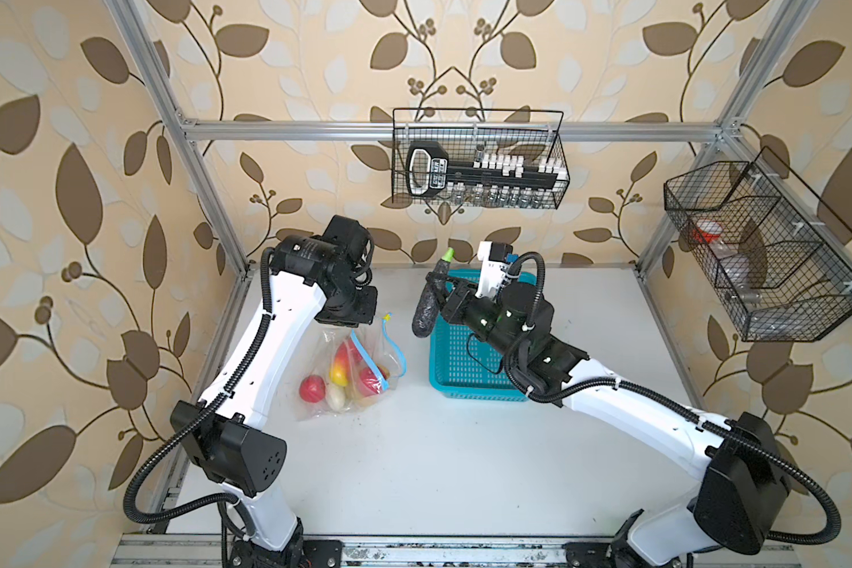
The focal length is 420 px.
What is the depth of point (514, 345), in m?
0.574
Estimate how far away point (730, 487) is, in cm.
40.9
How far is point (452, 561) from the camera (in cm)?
75.8
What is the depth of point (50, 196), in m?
0.637
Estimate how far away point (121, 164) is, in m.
0.783
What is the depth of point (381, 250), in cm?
122.0
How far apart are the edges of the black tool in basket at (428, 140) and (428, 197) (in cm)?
11.6
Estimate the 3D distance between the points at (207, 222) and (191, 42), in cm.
41.9
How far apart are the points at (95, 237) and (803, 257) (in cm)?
119.6
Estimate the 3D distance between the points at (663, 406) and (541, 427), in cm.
45.2
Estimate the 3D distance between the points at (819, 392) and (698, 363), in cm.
33.1
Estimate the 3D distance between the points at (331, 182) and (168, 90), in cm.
37.5
